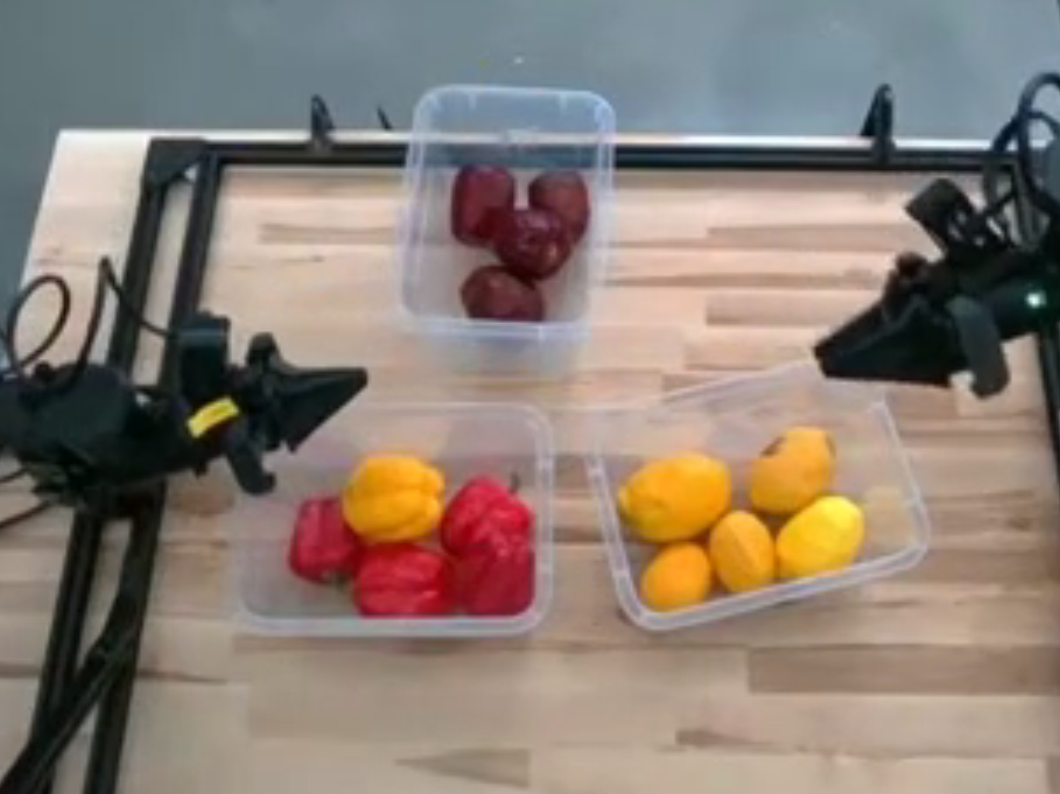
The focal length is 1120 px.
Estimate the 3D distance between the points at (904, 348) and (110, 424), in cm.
54.3
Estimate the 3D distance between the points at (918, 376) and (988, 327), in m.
0.074
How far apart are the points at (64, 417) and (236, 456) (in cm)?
11.9
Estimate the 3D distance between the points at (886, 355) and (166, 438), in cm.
53.1
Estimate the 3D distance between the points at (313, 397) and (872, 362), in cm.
42.5
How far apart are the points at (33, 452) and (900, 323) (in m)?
0.640
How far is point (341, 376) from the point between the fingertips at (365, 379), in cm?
1.9
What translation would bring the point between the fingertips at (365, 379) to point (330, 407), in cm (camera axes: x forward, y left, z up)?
-0.9, 2.5, -2.1
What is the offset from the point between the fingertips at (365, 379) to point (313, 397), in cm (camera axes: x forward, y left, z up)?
-1.6, 3.7, -1.3
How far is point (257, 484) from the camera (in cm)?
79.5
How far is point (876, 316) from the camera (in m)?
0.745
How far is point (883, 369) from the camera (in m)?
0.695
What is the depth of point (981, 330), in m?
0.625
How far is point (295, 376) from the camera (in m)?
0.876
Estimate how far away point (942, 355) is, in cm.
67.0
